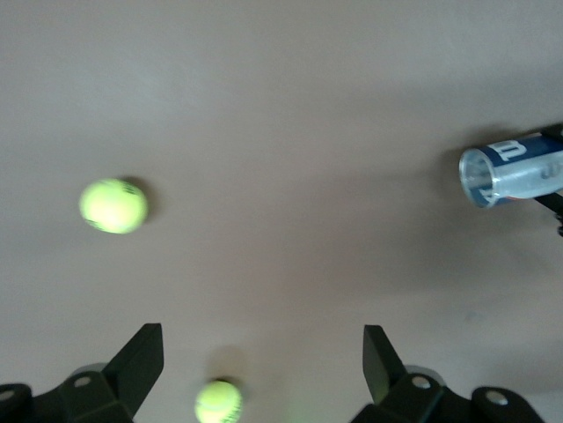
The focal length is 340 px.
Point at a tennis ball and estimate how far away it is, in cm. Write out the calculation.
Position in the image: (114, 206)
Endpoints: (107, 231), (120, 180)
Apparent size = √((120 - 107)² + (231 - 180)²) = 53 px
Physical size ≈ 6.4 cm
Distance = focal length · physical size / apparent size = 340 · 6.4 / 53 = 41.1 cm
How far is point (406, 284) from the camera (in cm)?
51.1
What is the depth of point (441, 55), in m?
0.40
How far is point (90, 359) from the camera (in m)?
0.55
